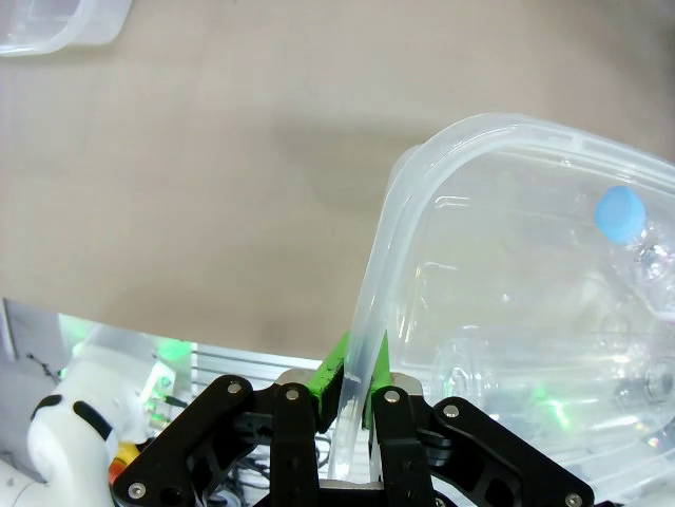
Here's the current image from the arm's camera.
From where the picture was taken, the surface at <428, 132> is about 32.8 cm away.
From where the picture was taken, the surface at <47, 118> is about 29.2 cm away.
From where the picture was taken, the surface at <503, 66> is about 30.9 cm away.
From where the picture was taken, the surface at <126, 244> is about 34.2 cm away.
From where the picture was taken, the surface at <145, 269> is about 35.3 cm away.
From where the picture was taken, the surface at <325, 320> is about 38.2 cm away.
